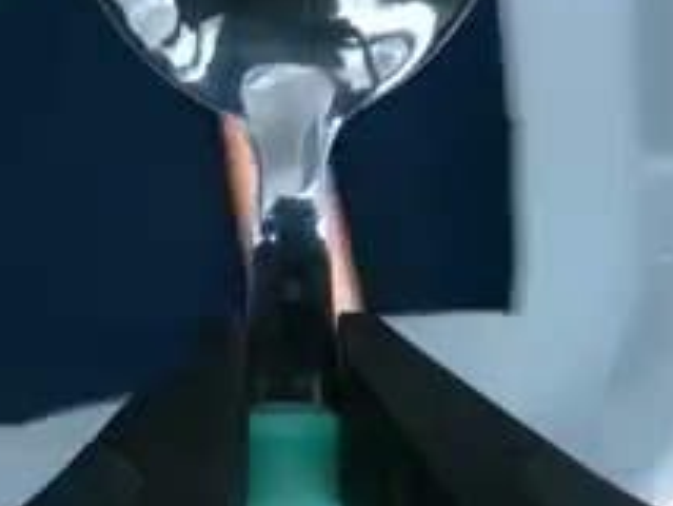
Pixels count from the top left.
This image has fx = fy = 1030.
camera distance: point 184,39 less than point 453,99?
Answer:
yes
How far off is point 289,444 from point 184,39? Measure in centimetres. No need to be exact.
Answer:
4 cm
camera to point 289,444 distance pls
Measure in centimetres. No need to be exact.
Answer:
9 cm
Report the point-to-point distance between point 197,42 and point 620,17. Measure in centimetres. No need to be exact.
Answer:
18 cm
